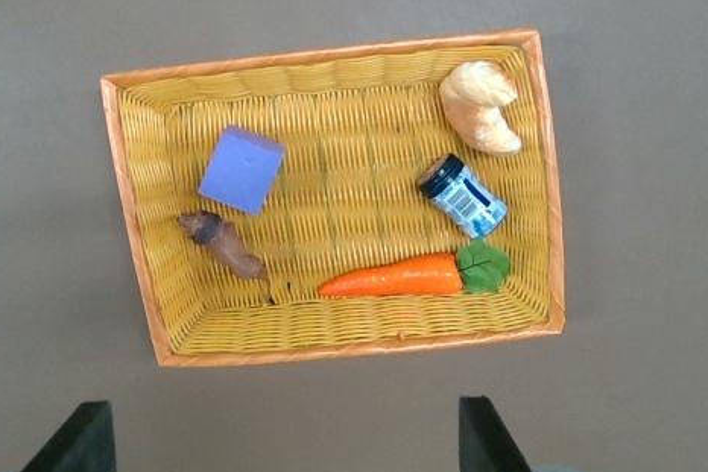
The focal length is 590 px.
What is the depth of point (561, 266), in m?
0.540
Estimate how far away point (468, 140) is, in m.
0.548
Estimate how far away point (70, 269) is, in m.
0.618
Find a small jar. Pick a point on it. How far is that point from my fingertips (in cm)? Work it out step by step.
Where the fingertips would meet: at (288, 407), depth ≈ 16.4 cm
Small jar: at (464, 196), depth ≈ 54.7 cm
Forward = object depth − fingertip depth = 54.7 − 16.4 = 38.3 cm
Right of the fingertips ≈ 13.8 cm
Down from the fingertips ≈ -5.7 cm
Straight-line distance = √(forward² + right² + down²) = √(38.3² + 13.8² + (-5.7)²) = 41.1 cm
